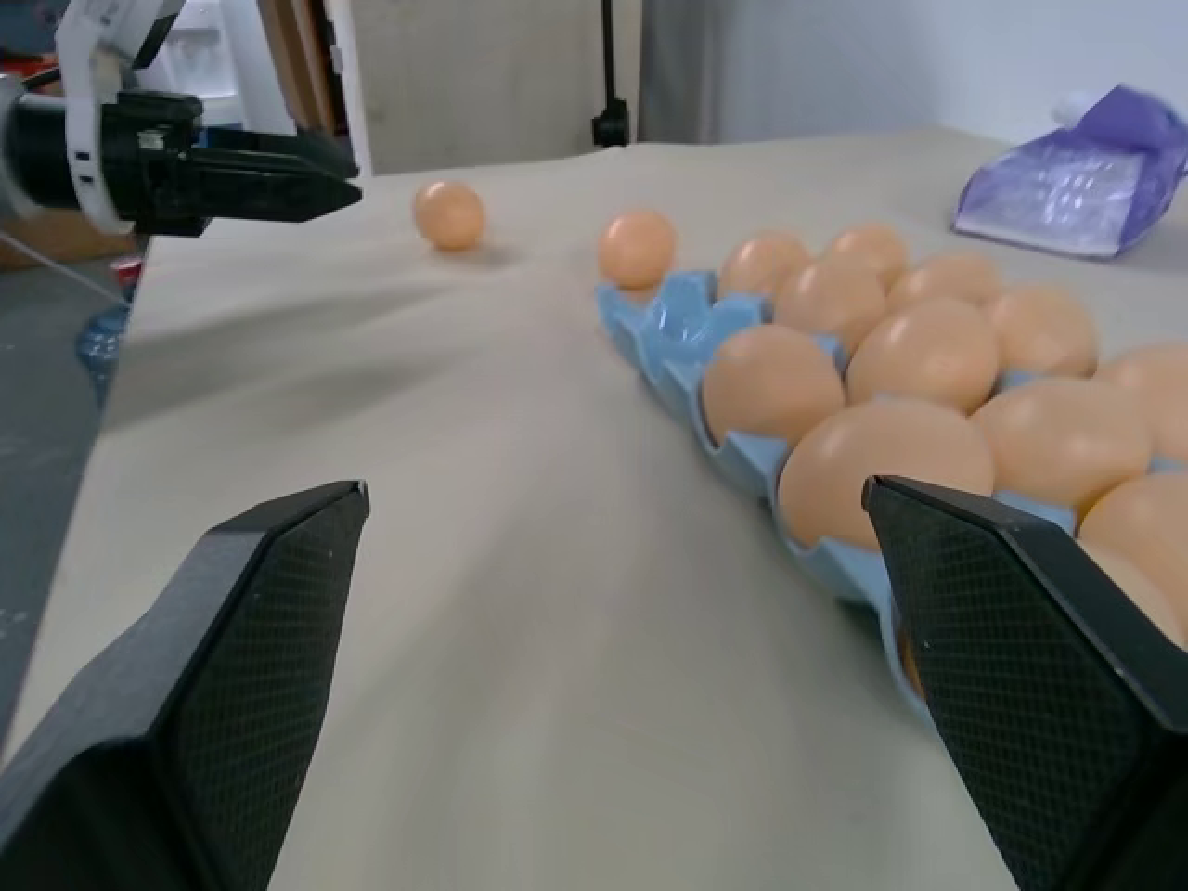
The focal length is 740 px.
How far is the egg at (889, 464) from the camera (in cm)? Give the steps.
Real size ≈ 5.2 cm
Edge pixels: (782, 517), (971, 424)
Size in pixels = √((971 - 782)² + (517 - 424)²) = 211 px
Depth = focal length × real size / size in pixels = 740 × 5.2 / 211 = 18.2 cm
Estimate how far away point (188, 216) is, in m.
0.32
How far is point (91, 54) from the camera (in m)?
0.29
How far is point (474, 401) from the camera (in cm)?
29.5
